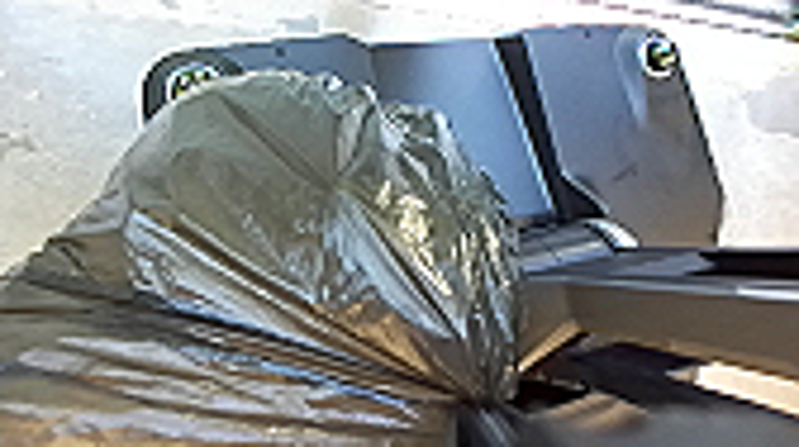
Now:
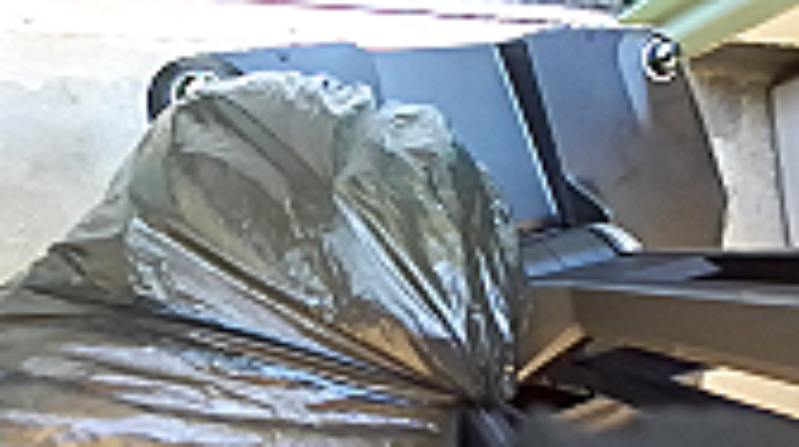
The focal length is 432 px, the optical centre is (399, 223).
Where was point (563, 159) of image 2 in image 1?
[558, 151]
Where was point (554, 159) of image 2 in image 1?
[549, 151]
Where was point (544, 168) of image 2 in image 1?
[539, 162]
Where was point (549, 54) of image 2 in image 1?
[547, 50]
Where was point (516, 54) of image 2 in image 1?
[512, 49]
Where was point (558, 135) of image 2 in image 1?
[554, 129]
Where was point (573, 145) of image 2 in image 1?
[569, 140]
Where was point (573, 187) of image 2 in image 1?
[568, 183]
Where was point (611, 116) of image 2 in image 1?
[607, 111]
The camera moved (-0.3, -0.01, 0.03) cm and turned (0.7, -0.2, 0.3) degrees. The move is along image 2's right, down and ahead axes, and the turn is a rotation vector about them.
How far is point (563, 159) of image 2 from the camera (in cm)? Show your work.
Match in image 1: (558, 151)
Lens distortion: small
Without the rotation = (558, 151) rotated by (-0.7, 0.2, -0.3) degrees = (559, 155)
Shift in x = 559 − 563 = -4 px, too small to triangulate
Depth by eye ≈ 50.6 cm
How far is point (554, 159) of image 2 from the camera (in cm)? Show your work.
Match in image 1: (549, 151)
Lens distortion: small
Without the rotation = (549, 151) rotated by (-0.7, 0.2, -0.3) degrees = (550, 156)
Shift in x = 550 − 554 = -4 px, too small to triangulate
Depth by eye ≈ 51.1 cm
